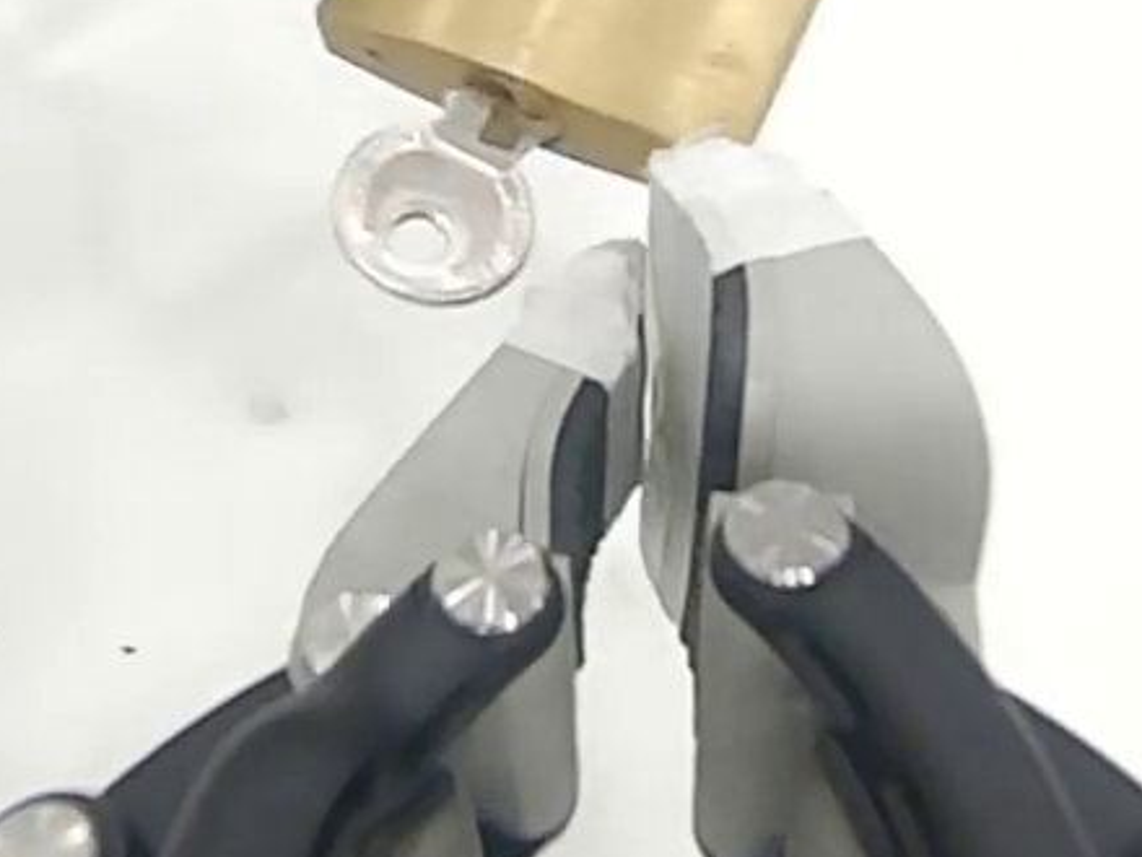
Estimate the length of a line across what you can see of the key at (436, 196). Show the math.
Actual span ≈ 2.1 cm
Opposite edges: (337, 191), (534, 202)
Span in the image = sqrt((534 - 337)^2 + (202 - 191)^2) = 197 px
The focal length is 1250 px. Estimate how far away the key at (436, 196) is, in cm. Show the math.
Depth = focal length * actual span / span in the image = 1250 * 2.1 / 197 = 13.3 cm
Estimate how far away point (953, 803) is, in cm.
7.3
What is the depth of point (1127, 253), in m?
0.313
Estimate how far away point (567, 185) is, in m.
0.298
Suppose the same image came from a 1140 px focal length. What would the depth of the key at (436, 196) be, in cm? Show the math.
Depth = focal length * actual span / span in the image = 1140 * 2.1 / 197 = 12.2 cm
